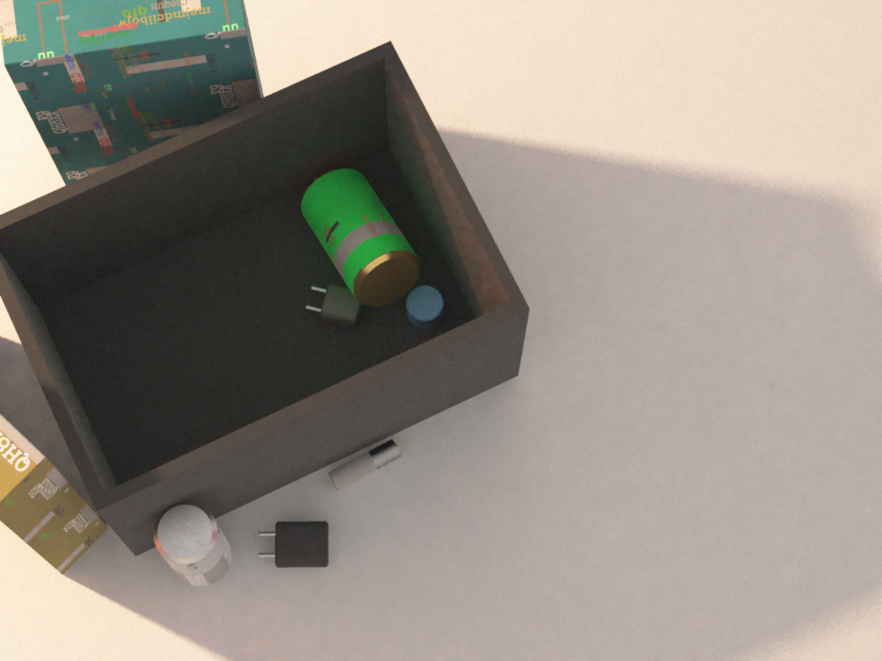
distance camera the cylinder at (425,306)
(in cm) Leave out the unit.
184
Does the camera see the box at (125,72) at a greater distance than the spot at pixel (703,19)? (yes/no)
No.
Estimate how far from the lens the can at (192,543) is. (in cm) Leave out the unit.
167
